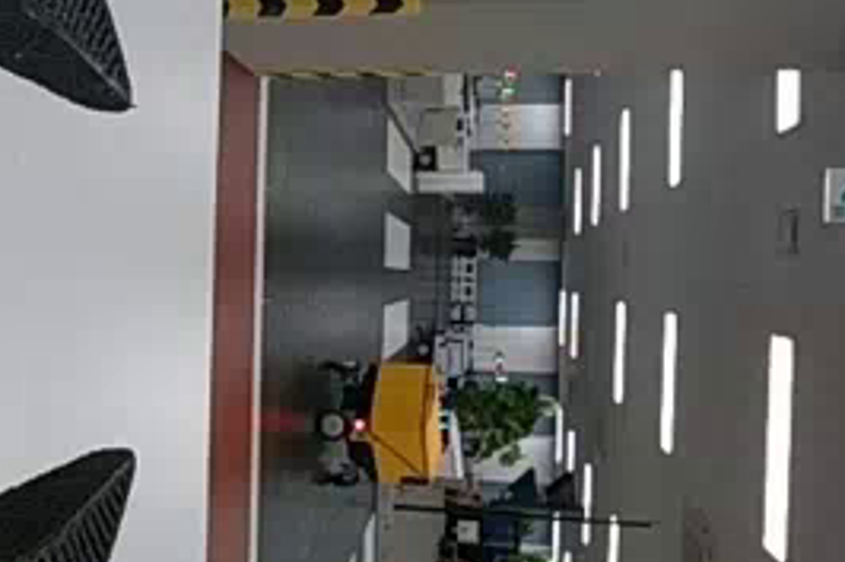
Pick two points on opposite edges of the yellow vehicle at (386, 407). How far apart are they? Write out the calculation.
True size ≈ 72.2 cm
Edge pixels: (385, 363), (390, 480)
Size in pixels = √((390 - 385)² + (480 - 363)²) = 117 px
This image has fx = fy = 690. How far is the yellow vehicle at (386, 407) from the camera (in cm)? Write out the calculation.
Distance = focal length × true size / size in pixels = 690 × 72.2 / 117 = 425.8 cm
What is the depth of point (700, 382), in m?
5.464
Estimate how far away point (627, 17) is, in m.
2.226
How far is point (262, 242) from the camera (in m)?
3.422
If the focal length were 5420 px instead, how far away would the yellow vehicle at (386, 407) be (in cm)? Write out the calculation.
Distance = focal length × true size / size in pixels = 5420 × 72.2 / 117 = 3344.6 cm
